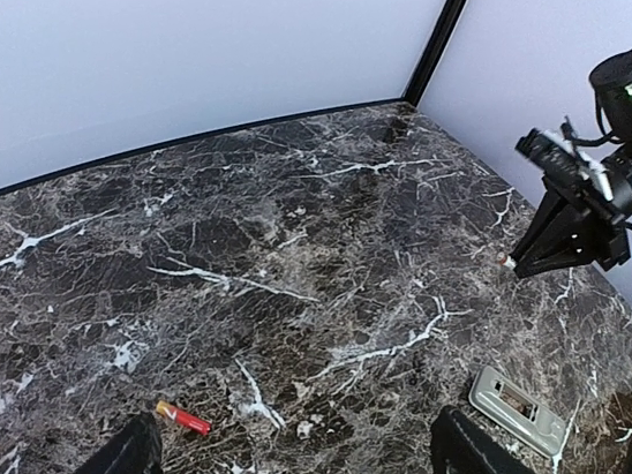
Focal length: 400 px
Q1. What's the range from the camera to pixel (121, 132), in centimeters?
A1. around 45.1 cm

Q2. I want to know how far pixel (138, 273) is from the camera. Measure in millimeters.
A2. around 347 mm

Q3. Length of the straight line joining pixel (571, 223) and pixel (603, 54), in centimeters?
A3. around 51.6 cm

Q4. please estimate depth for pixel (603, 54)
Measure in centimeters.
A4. around 53.9 cm

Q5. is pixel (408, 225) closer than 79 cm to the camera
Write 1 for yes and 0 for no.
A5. 1

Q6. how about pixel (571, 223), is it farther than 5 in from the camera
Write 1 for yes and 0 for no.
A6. 1

